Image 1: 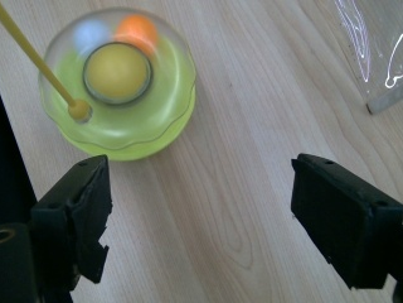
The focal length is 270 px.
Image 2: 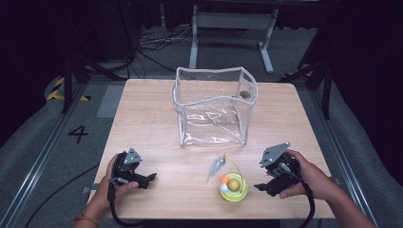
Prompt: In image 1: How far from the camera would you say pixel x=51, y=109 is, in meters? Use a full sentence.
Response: Seen from the camera, pixel x=51, y=109 lies at a depth of 0.133 m.

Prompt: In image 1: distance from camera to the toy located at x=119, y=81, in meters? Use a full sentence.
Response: The toy located at x=119, y=81 has a depth from the camera of 0.138 m.

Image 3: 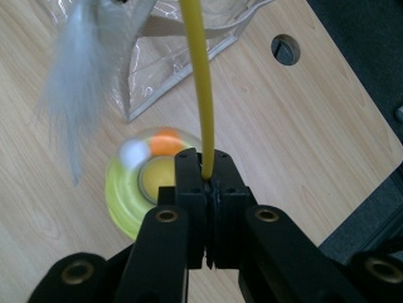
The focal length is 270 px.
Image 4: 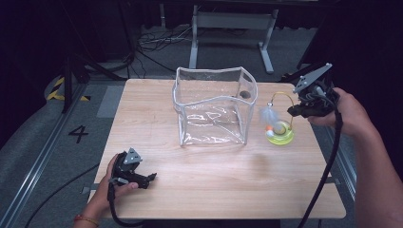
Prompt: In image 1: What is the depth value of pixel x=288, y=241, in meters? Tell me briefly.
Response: Pixel x=288, y=241 appears at a camera distance of 0.202 m.

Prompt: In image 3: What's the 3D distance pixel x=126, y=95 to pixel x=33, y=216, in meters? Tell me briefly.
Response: The distance of pixel x=126, y=95 from pixel x=33, y=216 is about 0.173 m.

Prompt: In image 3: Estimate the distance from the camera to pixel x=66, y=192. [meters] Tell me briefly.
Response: The z-distance from the camera to pixel x=66, y=192 is 0.297 m.

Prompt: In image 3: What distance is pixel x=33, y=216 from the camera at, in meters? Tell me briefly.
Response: The camera sees pixel x=33, y=216 at a depth of 0.284 m.

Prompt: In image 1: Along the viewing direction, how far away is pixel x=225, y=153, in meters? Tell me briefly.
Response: Pixel x=225, y=153 appears at a camera distance of 0.203 m.

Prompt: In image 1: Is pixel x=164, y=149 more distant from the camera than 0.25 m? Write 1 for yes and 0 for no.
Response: 0

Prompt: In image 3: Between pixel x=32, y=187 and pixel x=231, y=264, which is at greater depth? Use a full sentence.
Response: Between pixel x=32, y=187 and pixel x=231, y=264, the greater distance from the camera belongs to pixel x=32, y=187.

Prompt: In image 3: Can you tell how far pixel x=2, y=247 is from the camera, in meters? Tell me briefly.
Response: The camera's distance to pixel x=2, y=247 comes out to 0.271 m.

